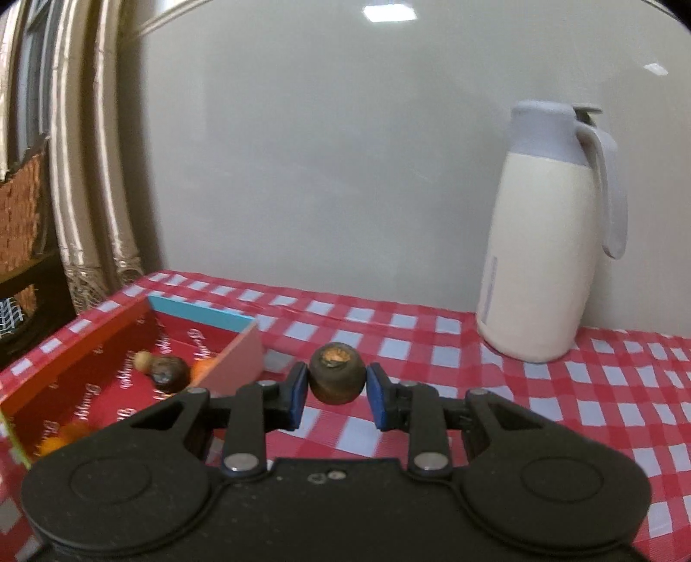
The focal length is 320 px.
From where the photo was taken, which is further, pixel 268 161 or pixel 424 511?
pixel 268 161

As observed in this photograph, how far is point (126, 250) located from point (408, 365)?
23.59 inches

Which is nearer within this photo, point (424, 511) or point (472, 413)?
point (424, 511)

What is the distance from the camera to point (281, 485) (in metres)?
0.05

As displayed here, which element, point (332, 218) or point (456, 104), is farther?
point (332, 218)

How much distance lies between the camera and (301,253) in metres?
0.51

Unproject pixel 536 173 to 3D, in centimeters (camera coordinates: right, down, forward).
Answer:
(17.8, -10.8, 23.4)

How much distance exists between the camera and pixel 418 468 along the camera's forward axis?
5.5 centimetres

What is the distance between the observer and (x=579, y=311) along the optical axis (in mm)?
272

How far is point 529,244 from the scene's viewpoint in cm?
25.8

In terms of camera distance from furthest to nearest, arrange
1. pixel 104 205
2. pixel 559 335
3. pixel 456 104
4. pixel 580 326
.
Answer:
pixel 104 205, pixel 580 326, pixel 456 104, pixel 559 335

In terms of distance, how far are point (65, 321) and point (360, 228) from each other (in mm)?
773

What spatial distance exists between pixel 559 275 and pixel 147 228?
0.74 m

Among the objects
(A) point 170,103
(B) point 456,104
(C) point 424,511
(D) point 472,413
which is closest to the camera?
(C) point 424,511

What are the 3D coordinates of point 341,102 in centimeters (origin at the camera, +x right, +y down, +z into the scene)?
(0.5, -26.1, 38.6)

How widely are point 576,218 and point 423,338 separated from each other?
8.28 inches

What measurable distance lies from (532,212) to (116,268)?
2.440 ft

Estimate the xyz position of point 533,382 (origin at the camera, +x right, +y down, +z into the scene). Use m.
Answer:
(0.196, 0.090, 0.270)

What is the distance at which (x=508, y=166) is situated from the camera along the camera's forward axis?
0.875 ft

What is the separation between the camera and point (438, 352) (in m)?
0.33

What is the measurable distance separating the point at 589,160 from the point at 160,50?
0.72 meters

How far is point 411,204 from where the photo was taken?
1.360 feet

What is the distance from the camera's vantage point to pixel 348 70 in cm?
36.2
